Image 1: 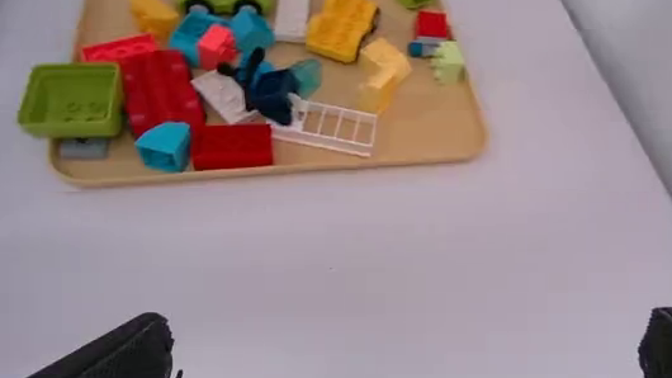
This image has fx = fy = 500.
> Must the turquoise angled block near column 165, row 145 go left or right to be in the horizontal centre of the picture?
right
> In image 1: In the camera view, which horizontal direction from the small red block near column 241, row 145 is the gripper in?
right
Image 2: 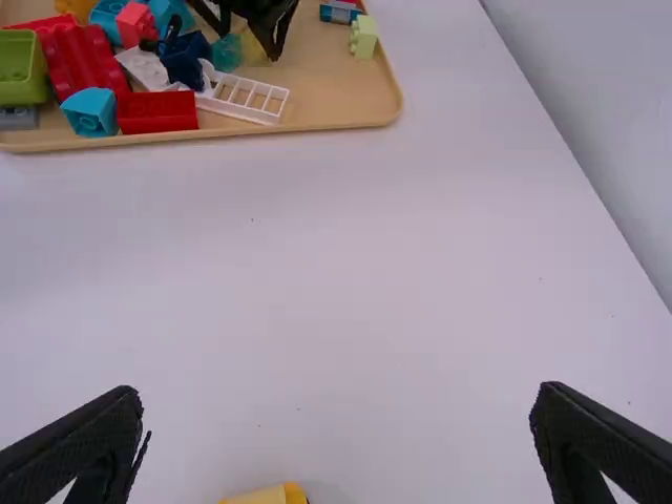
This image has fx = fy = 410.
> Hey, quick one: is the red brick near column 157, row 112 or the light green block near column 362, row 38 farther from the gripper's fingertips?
light green block
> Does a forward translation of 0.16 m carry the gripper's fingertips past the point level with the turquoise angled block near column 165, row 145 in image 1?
no
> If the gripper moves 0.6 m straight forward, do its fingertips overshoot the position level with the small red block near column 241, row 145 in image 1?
yes
